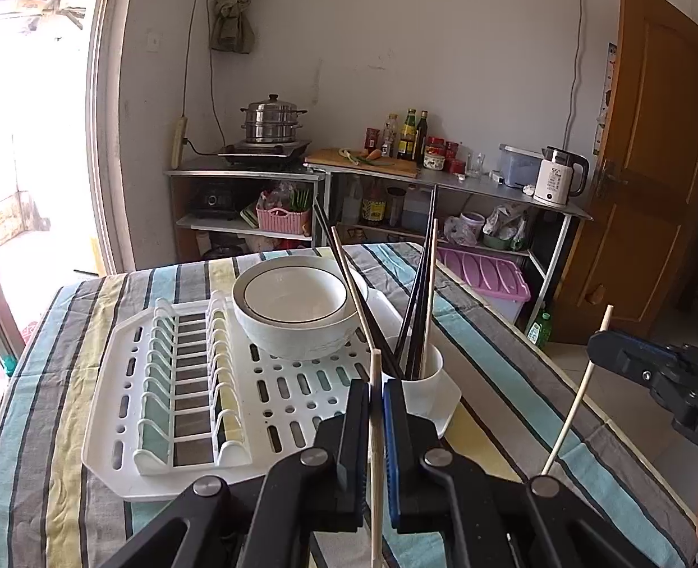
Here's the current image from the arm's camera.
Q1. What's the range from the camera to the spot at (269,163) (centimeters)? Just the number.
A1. 132.4

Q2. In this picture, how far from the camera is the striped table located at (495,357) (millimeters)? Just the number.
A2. 429

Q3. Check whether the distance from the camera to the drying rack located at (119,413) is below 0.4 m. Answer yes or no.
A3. yes

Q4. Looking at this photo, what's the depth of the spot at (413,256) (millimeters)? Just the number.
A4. 676

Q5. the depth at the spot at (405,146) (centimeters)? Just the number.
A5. 156.1

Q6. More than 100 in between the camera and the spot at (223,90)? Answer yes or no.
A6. no

